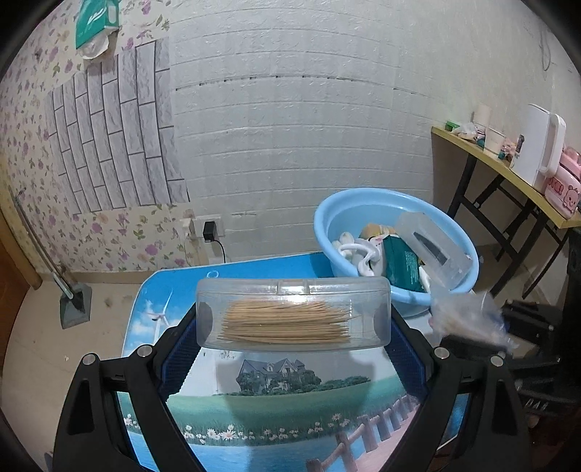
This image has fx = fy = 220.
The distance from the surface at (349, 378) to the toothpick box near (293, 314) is 0.190 meters.
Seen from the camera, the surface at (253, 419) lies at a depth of 0.178 meters.
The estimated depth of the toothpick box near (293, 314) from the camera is 0.091 meters.
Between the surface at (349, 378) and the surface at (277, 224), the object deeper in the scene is the surface at (277, 224).
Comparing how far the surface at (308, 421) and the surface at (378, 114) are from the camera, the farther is the surface at (378, 114).
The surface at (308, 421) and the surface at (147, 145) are 0.801 meters apart.
